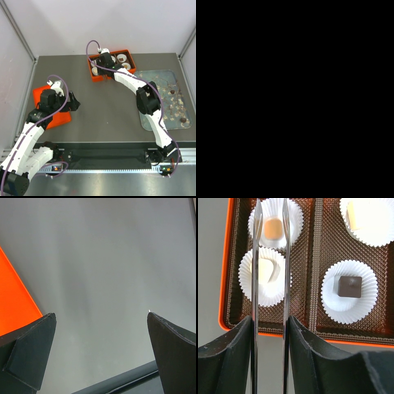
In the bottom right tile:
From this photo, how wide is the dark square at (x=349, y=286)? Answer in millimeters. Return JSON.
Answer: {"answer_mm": 27}
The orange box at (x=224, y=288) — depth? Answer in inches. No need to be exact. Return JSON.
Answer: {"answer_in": 7}
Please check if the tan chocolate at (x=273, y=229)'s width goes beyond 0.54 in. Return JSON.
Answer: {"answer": true}
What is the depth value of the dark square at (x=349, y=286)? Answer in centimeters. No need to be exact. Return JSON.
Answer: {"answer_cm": 20}
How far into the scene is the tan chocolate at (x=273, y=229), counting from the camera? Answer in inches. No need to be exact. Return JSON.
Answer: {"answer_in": 8}
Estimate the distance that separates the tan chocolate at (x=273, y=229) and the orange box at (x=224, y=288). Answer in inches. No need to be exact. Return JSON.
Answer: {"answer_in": 4}
